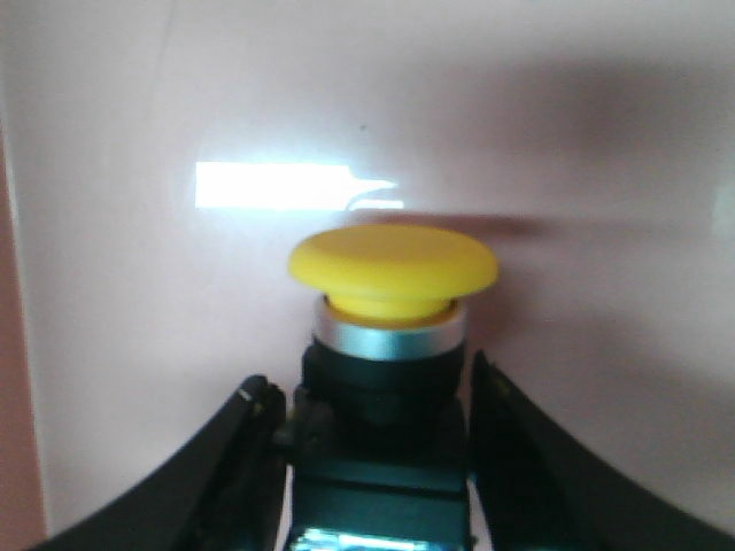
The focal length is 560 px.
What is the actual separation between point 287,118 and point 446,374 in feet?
0.244

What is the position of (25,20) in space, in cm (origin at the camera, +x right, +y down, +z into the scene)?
(-8.4, -6.0, 14.1)

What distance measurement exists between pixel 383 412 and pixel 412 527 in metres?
0.019

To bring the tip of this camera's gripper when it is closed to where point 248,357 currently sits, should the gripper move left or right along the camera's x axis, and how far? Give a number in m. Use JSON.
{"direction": "left", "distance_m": 0.034}

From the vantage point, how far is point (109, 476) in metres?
0.163

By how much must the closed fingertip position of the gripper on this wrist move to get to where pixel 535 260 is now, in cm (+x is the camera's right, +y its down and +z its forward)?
(3.9, -3.2, 2.1)

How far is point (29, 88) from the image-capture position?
0.145 m

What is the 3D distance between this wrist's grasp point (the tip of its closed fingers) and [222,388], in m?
0.056

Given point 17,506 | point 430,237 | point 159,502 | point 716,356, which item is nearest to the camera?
point 159,502

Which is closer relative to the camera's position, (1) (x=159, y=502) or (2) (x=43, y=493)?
(1) (x=159, y=502)

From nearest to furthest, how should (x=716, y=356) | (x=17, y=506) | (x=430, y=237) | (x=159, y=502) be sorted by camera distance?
(x=159, y=502), (x=430, y=237), (x=716, y=356), (x=17, y=506)

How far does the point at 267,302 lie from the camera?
14.8 cm

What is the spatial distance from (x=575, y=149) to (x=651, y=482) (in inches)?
3.43

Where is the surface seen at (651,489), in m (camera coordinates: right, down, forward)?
(0.074, 0.058, 0.146)

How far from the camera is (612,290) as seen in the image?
0.449 ft

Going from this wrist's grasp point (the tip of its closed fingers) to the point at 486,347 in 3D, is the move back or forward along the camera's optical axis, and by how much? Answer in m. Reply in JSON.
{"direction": "forward", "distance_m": 0.027}

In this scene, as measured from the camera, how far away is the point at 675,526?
0.209ft

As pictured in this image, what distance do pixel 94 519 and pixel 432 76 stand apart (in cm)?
10.9

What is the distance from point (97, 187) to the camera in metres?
0.147

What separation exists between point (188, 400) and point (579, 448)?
108mm

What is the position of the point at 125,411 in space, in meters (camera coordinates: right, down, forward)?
(-0.066, 0.041, 0.158)

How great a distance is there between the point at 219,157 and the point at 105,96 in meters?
0.032

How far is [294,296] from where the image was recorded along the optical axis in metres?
0.147

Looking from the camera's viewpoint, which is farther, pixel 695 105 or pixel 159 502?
pixel 695 105

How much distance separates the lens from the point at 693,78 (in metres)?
0.126

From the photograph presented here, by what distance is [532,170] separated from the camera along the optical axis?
0.134 metres

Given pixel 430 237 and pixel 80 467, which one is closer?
pixel 430 237
